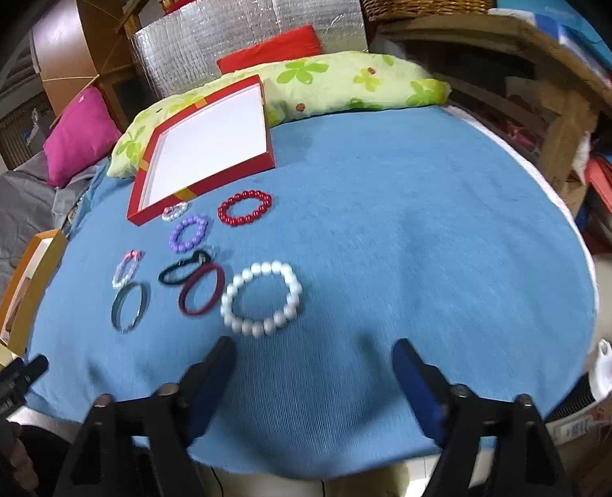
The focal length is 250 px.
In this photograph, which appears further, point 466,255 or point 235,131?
point 235,131

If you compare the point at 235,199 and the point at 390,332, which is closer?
the point at 390,332

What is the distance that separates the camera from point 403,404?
127 mm

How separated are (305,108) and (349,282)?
0.396 metres

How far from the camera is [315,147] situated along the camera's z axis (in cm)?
36.5

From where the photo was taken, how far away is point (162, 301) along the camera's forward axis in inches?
8.80

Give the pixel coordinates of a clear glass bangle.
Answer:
[130,307]

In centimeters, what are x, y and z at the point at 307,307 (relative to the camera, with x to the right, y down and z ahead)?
(0.1, 4.5, 18.5)

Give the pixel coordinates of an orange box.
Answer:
[37,279]

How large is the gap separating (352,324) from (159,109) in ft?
2.289

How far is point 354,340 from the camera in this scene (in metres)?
0.163

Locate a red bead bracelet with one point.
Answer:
[245,208]

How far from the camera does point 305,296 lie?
19.2 cm

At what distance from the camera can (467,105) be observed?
2.538ft

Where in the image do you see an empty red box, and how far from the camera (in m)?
(210, 185), 0.330 m

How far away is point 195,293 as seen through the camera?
0.718 feet

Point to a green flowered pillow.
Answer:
(348, 85)

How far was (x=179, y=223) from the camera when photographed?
0.295m

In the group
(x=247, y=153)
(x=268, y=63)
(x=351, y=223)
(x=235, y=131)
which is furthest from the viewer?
(x=268, y=63)

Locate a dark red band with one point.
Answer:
(202,290)

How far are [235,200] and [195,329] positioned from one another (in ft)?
0.540

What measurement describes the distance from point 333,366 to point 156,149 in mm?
551

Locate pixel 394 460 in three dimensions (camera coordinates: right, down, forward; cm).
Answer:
(5.6, 13.2, 10.7)
